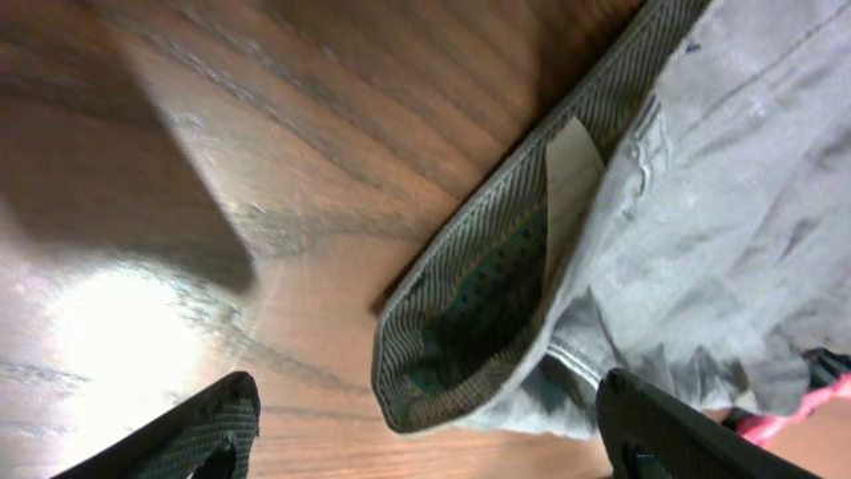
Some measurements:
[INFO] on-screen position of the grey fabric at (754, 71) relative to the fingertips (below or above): Above.
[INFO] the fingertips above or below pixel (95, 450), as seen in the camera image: Above.
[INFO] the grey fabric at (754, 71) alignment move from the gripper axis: 4.5 inches right; 2.4 inches up.
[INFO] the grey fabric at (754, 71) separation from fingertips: 6.1 inches.
